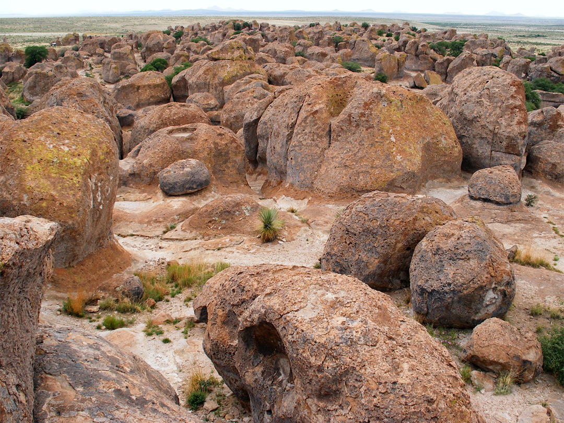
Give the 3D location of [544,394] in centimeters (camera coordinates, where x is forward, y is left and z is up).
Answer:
(635, -371, -258)

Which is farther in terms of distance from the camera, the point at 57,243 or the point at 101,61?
the point at 101,61

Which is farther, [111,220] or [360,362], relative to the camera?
[111,220]

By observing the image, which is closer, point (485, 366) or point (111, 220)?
point (485, 366)

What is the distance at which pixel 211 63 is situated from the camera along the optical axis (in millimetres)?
33406

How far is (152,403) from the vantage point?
14.6ft

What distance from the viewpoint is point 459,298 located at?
754 centimetres

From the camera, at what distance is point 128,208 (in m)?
16.0

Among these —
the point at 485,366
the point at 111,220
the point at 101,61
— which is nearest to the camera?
the point at 485,366

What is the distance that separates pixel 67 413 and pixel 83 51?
231ft

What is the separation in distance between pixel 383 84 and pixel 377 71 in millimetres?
31431

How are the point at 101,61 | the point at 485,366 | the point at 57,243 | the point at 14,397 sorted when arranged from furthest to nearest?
the point at 101,61
the point at 57,243
the point at 485,366
the point at 14,397

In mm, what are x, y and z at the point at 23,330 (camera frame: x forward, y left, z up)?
(4301, 2476, -1137)

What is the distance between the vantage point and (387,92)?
15.9 meters

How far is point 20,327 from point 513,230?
12.5 m

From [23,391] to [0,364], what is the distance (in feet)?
1.04

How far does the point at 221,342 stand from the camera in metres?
5.51

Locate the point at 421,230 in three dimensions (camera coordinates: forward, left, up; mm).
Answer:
(8828, -2733, -364)

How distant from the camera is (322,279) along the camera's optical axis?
457cm

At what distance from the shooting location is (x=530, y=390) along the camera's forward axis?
6.43 m

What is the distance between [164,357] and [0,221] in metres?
3.87

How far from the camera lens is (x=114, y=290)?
926 centimetres

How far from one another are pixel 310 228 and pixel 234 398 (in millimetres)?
7963
